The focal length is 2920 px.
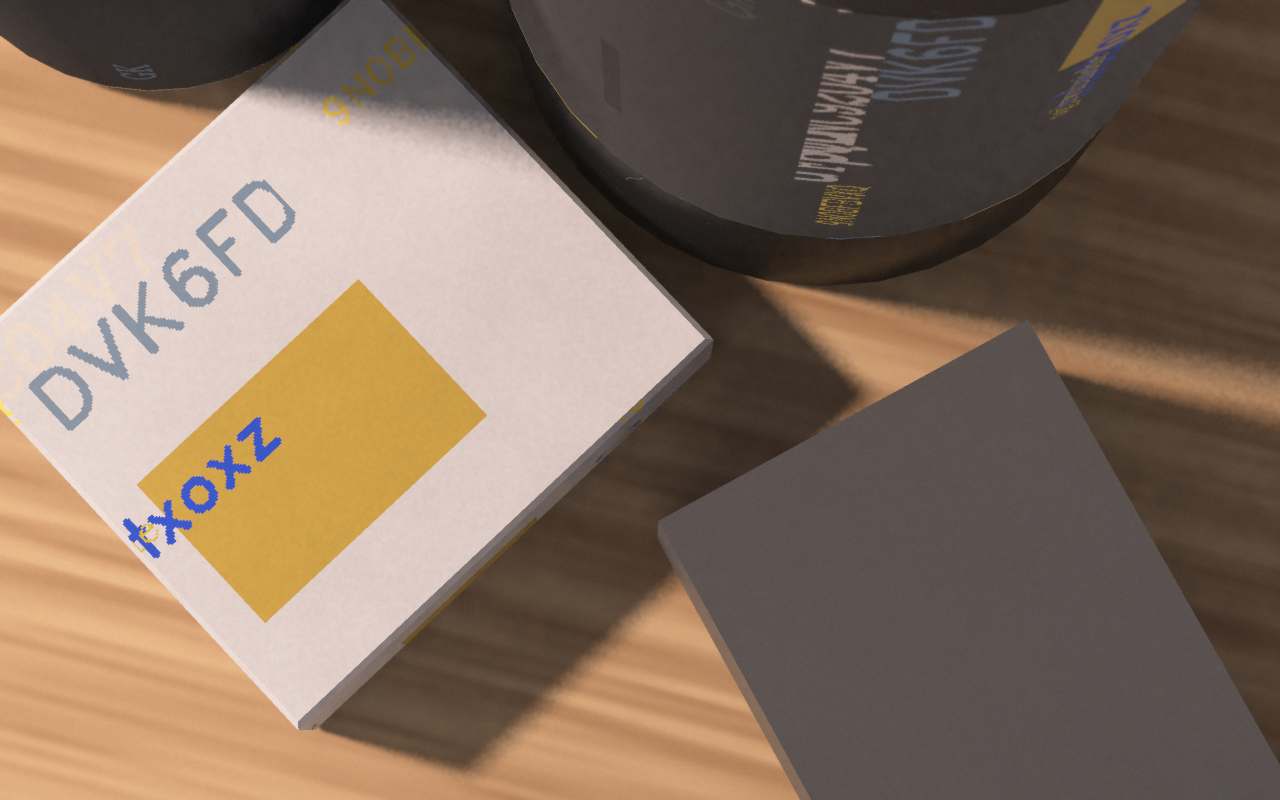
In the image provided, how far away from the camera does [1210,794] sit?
35.8 centimetres

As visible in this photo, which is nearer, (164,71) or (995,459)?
(995,459)

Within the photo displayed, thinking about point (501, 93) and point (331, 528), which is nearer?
point (331, 528)

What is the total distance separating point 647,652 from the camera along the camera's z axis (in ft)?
1.302

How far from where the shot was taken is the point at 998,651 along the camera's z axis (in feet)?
1.180

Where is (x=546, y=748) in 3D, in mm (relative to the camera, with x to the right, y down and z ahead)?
(-13, 47, 396)

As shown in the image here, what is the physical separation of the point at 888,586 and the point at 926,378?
2.6 cm

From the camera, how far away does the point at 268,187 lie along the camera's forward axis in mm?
382

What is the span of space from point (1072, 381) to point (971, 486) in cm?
4.5

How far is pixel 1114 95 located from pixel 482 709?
0.422 feet

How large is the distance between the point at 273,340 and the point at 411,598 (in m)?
0.038

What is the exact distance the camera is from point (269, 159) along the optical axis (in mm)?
383

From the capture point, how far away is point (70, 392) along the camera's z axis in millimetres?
379

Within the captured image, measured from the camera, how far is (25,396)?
379mm

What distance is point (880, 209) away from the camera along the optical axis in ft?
1.123

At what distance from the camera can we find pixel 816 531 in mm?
361

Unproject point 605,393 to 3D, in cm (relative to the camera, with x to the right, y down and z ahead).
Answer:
(-0.4, -0.1, 37.9)

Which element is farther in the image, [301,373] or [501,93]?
[501,93]

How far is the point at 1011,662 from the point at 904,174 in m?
0.071

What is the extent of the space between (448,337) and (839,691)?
69 millimetres

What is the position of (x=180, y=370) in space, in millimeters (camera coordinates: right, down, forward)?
(-60, -4, 380)
